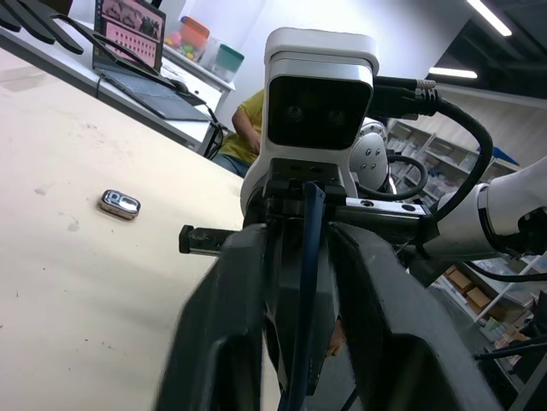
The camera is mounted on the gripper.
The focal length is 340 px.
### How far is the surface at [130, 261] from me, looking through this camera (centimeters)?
30.7

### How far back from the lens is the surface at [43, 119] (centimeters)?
44.1

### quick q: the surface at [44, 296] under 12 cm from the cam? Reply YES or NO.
NO.

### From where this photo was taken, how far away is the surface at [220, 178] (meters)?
0.662

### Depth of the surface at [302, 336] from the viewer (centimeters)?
8.8

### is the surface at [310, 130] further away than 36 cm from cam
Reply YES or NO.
NO.

